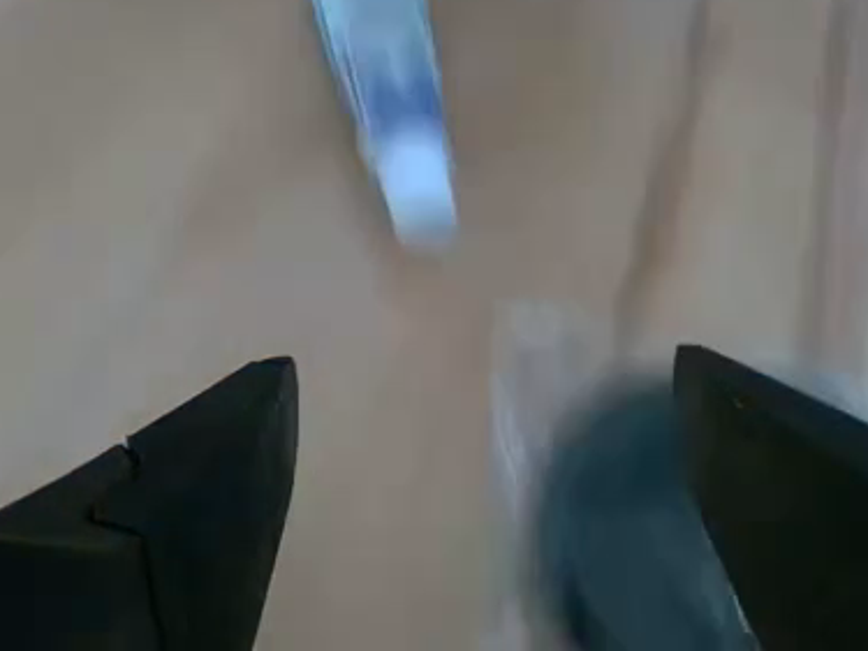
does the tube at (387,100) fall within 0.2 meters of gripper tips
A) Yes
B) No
A
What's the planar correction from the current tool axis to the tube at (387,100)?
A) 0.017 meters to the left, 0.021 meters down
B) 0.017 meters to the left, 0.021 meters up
B
